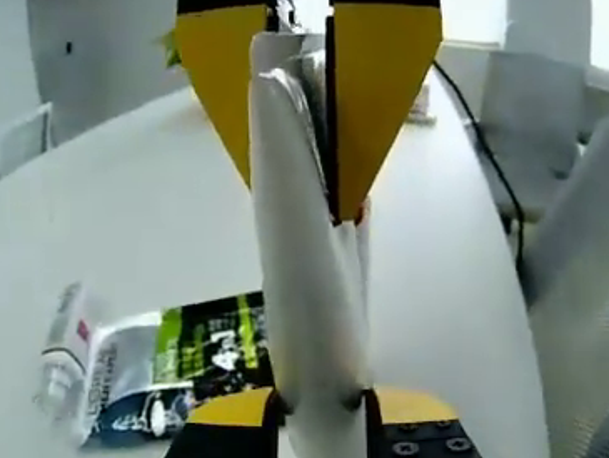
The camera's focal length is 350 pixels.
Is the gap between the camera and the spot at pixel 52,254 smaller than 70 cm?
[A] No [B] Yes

B

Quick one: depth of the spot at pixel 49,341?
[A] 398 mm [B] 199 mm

B

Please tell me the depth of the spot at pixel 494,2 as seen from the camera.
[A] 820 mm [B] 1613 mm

B

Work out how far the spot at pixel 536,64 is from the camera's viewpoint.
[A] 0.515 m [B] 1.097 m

B

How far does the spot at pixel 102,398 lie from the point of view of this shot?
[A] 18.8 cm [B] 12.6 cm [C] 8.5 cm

A

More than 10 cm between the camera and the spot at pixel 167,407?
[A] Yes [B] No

A

